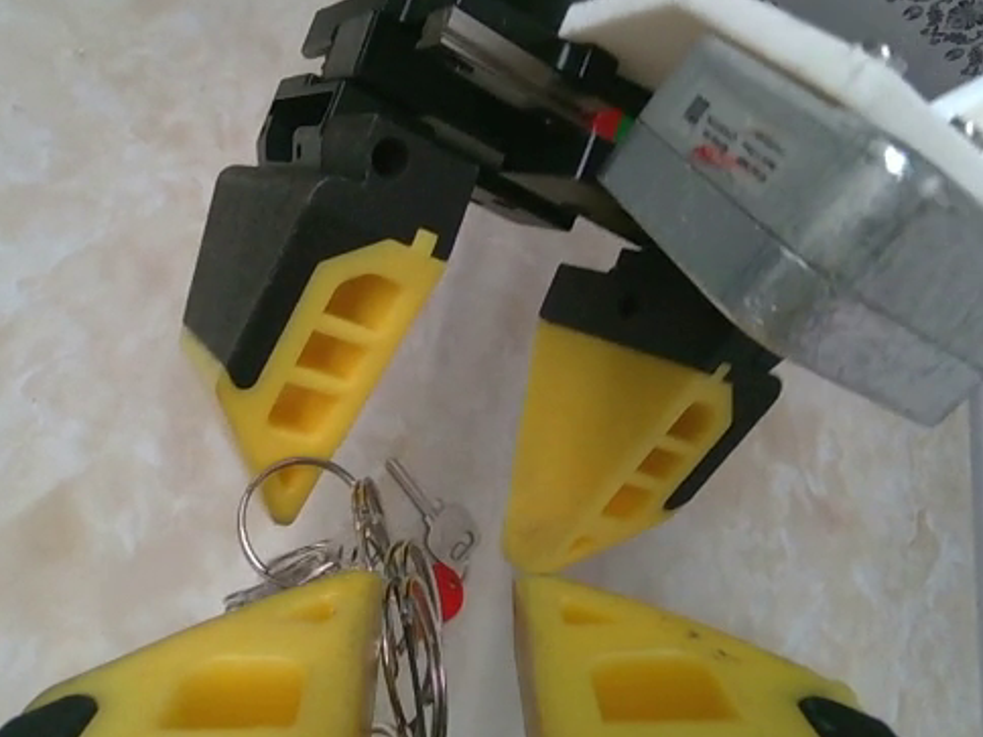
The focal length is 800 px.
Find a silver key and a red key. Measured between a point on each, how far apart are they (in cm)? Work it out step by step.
Silver key: pixel (449, 524), depth ~ 33.9 cm
Red key: pixel (443, 571), depth ~ 32.7 cm
Gap in the image plane ~ 1.6 cm
Depth gap = 33.9 - 32.7 = 1.2 cm
Total distance = sqrt(gap in the image plane**2 + depth gap**2) = sqrt(1.6**2 + 1.2**2) = 2.0 cm
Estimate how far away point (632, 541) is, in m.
0.389
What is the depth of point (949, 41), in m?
0.679
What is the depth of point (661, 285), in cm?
17.8
